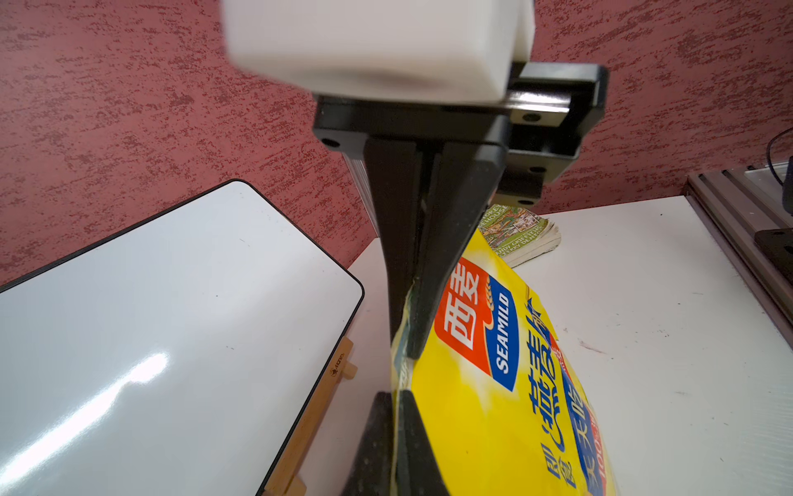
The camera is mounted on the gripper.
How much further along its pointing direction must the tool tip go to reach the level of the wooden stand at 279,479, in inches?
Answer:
3.7in.
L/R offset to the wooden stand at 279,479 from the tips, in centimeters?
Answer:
Left: 11.9cm.
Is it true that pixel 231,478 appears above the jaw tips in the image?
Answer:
No.
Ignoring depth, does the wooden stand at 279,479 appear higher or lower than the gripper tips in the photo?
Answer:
Lower.
